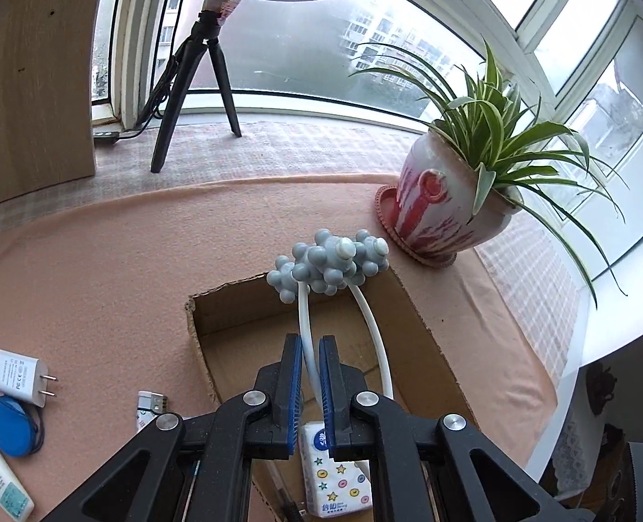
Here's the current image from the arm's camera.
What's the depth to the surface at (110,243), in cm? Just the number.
21.4
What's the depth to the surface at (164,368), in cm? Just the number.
18.2
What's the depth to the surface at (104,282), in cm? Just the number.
19.4
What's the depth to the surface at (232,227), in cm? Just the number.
28.2
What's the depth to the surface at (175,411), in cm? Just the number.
16.8
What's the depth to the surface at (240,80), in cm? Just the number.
40.1
